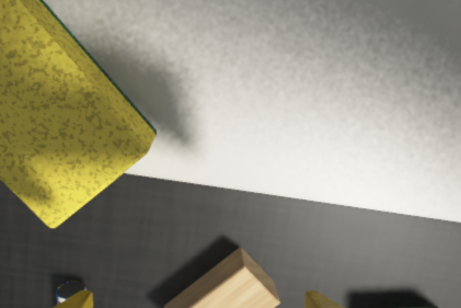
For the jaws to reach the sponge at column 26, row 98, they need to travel 3.3 inches left, 3.0 inches up and 1.9 inches forward.
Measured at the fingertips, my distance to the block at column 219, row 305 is 3.4 inches.
